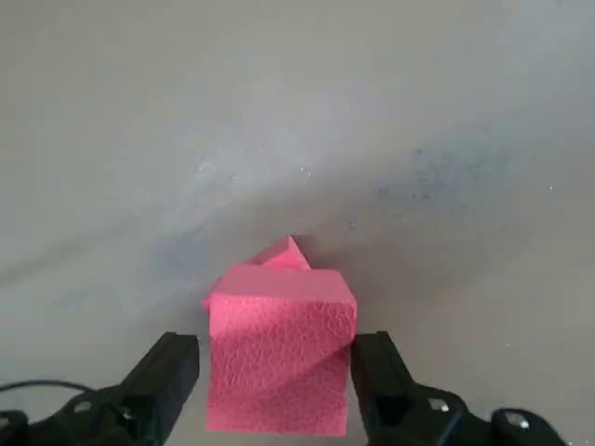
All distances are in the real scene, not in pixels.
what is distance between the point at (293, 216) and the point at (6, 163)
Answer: 8 inches
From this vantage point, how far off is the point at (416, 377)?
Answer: 11 inches
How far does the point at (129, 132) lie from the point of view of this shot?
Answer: 10 inches
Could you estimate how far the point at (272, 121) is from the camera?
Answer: 10 inches
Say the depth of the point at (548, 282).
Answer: 11 inches
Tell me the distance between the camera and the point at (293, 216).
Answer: 10 inches
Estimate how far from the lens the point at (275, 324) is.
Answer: 6 inches
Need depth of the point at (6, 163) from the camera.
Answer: 10 inches
